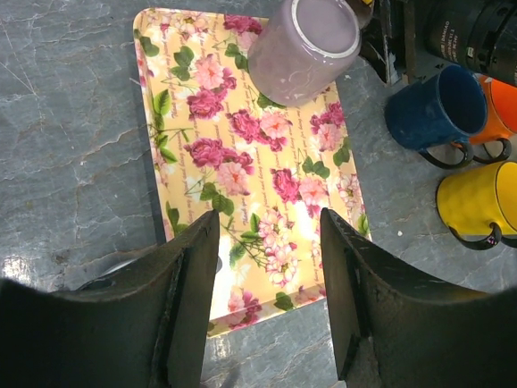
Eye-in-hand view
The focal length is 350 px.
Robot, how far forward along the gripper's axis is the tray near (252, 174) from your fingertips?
about 13.7 centimeters
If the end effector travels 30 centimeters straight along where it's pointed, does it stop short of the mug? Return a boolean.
false
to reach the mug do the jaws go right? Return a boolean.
true
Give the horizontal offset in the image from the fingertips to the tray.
1.9 centimeters to the left
